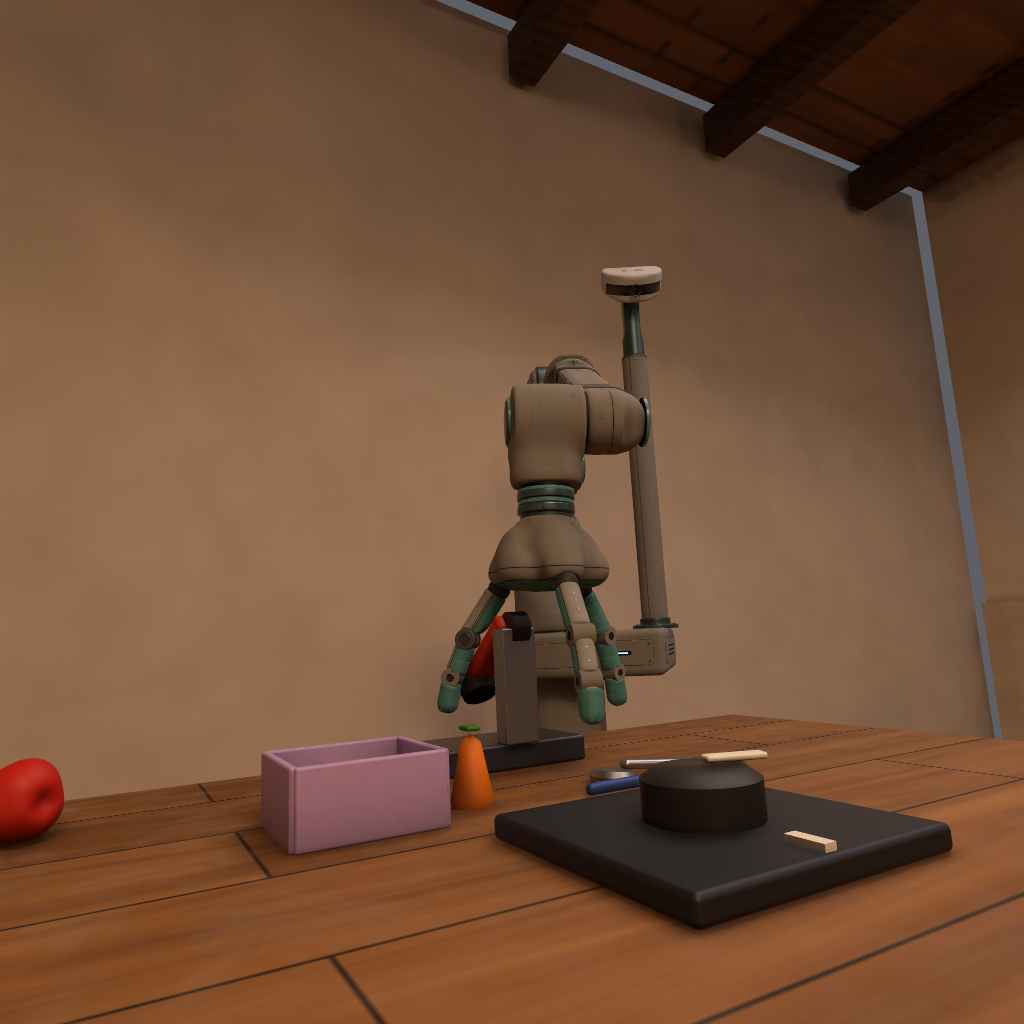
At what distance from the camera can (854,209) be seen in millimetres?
3415

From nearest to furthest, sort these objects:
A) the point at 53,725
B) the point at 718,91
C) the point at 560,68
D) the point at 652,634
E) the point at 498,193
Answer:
1. the point at 652,634
2. the point at 53,725
3. the point at 498,193
4. the point at 560,68
5. the point at 718,91

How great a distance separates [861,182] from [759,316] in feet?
3.246

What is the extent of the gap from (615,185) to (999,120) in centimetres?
154.5

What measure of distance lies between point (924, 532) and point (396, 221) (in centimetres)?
260.9

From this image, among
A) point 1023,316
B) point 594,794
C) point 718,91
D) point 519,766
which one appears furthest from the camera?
point 1023,316

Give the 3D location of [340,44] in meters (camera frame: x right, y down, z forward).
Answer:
(-0.522, -1.423, 2.219)

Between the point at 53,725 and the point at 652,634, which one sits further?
the point at 53,725

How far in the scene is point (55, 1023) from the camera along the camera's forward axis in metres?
0.248

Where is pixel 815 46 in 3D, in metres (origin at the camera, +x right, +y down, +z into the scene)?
(1.031, -1.581, 2.475)

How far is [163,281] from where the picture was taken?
72.77 inches

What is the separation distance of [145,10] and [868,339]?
2.971 meters

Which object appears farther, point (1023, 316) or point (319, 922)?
point (1023, 316)

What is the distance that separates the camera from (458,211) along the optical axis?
2.324 m

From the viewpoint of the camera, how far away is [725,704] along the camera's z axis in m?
2.513

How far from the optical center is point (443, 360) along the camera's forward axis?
7.232 ft

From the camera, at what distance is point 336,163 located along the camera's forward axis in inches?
84.37

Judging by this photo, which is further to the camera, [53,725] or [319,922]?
[53,725]

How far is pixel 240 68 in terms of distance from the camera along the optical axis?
2048 millimetres

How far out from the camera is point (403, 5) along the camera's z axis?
235.8cm

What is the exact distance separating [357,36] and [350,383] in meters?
1.129

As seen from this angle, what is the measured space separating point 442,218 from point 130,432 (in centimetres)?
114.6

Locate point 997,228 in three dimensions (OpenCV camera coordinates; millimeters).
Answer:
(2178, -1272, 3269)
